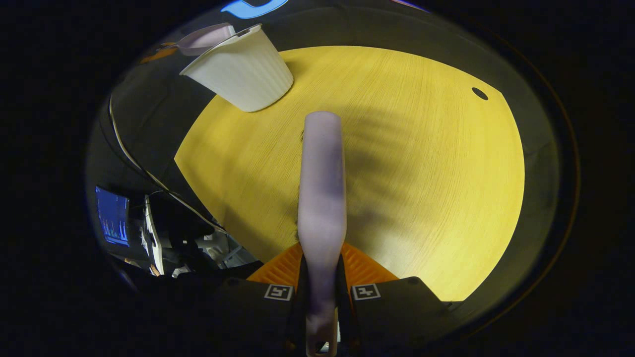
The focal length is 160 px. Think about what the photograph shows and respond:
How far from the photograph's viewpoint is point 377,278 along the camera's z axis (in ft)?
0.27

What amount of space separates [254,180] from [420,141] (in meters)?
0.24

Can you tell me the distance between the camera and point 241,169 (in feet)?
0.74

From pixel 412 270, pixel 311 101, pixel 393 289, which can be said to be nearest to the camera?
pixel 393 289

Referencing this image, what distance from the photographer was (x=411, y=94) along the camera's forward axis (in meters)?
0.18

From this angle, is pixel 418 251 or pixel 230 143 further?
pixel 230 143

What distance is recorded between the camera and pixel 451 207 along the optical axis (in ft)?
0.48

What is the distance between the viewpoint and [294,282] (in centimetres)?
8.1

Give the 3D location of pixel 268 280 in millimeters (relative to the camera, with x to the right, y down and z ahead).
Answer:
(-32, 72, 80)

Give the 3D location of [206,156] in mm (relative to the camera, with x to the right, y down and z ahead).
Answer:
(-221, -58, 251)

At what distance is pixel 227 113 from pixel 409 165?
0.33m

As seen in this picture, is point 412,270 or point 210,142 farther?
point 210,142

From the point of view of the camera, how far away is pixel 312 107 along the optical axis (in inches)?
8.28

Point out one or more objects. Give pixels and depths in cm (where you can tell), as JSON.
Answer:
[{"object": "lit screen", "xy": [113, 216]}, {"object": "dustpan", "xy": [206, 39]}, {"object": "bin", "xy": [240, 74]}, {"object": "yellow desktop", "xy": [421, 189], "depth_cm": 16.2}, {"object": "small broom", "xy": [322, 189]}]

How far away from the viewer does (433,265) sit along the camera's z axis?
5.58 inches

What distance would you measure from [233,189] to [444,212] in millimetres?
304

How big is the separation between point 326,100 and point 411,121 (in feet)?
0.42

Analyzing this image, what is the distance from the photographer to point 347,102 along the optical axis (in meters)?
0.20
